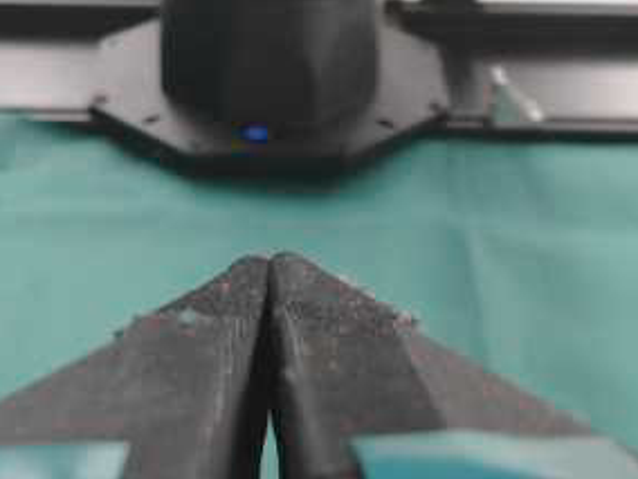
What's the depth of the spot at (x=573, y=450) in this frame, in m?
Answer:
Approx. 0.076 metres
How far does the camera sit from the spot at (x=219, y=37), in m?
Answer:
Approx. 0.744 metres
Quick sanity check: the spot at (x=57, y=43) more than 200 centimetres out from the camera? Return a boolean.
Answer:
False
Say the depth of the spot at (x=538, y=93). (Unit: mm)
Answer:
Approx. 854 millimetres
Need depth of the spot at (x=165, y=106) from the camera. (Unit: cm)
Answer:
Approx. 77.0 centimetres
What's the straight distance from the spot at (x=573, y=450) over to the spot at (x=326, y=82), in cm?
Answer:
Approx. 69.0 centimetres
